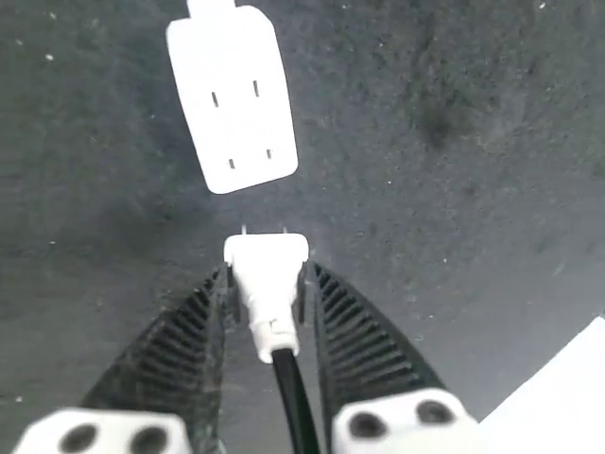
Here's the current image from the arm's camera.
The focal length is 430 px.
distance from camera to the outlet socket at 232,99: 12.3 centimeters
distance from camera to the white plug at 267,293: 12.1 centimeters
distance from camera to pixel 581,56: 18.1 centimeters
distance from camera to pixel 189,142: 14.3 centimeters
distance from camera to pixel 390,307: 24.6 centimeters
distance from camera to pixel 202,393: 8.5 centimeters
